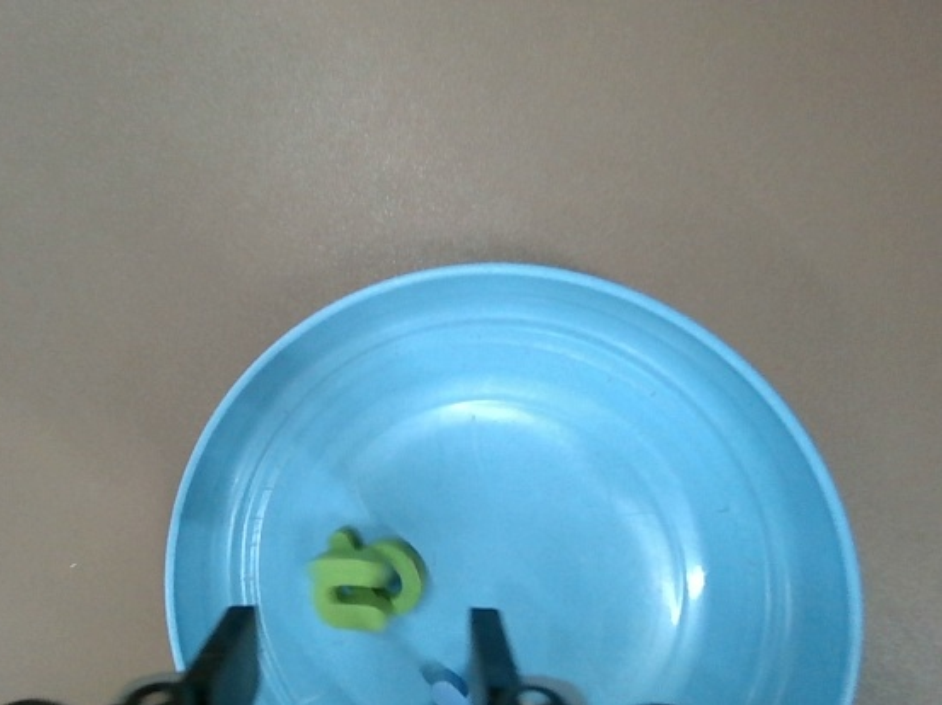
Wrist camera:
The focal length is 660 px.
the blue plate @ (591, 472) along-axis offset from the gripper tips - 4 cm.
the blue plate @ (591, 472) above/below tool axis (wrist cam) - Up: 4 cm.
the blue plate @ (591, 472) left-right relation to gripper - Right.
